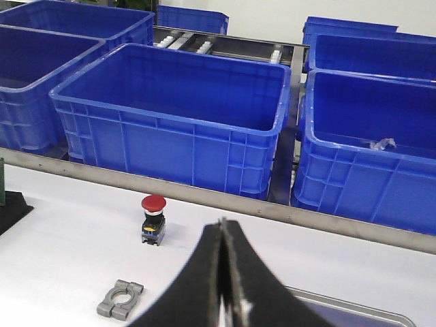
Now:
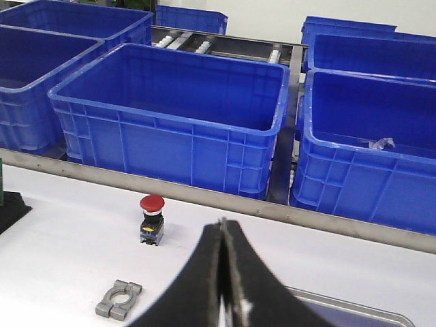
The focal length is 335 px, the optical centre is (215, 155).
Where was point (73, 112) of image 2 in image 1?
[75, 111]
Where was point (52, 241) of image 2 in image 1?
[53, 241]
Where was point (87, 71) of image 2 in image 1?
[89, 71]
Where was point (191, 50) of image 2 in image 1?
[192, 50]
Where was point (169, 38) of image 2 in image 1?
[171, 38]
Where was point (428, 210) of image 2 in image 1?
[429, 210]
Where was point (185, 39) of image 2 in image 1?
[186, 40]
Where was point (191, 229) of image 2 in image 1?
[192, 229]
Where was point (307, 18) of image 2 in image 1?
[308, 18]
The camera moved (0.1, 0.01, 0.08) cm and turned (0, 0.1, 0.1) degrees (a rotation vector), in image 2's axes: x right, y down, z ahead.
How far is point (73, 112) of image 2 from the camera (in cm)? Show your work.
In image 1: (75, 111)
Lens distortion: small
With the camera's turn undone = (75, 111) rotated by (0, -0.1, -0.1) degrees = (74, 111)
Shift in x = 74 − 73 = 1 px, too small to triangulate
Depth by eye ≈ 61.3 cm
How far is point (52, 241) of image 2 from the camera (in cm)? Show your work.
In image 1: (53, 241)
Lens distortion: small
With the camera's turn undone = (53, 241) rotated by (0, -0.1, -0.1) degrees = (52, 241)
Shift in x = 52 − 52 = 0 px, too small to triangulate
Depth by eye ≈ 53.4 cm
